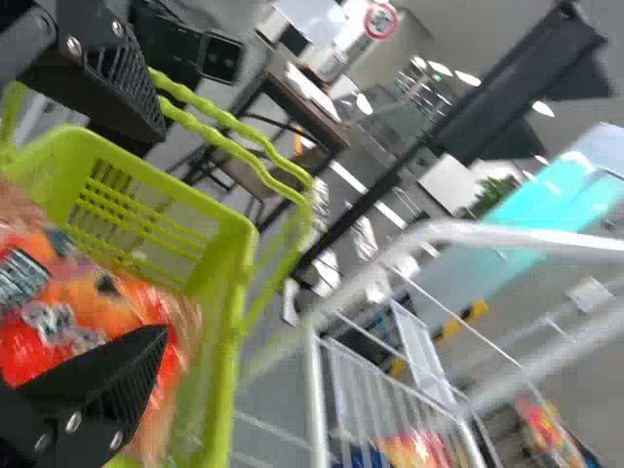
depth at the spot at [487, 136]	165.6 cm
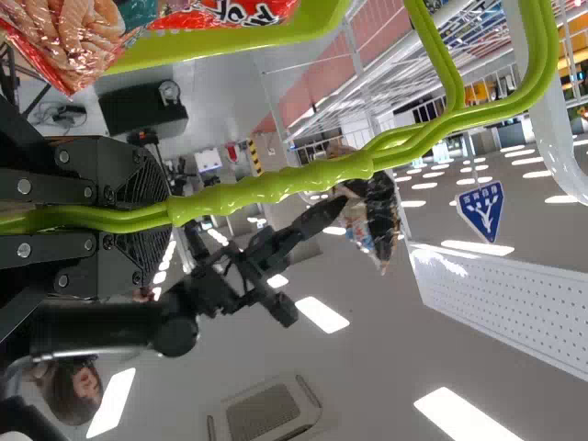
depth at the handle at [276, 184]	16.7 cm
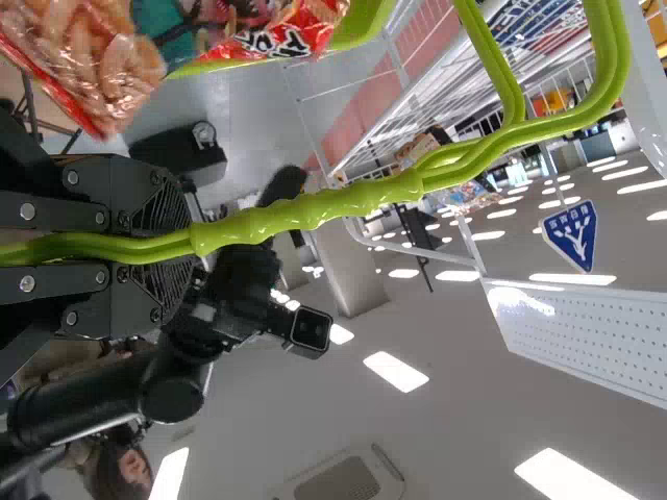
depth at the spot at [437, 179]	16.2 cm
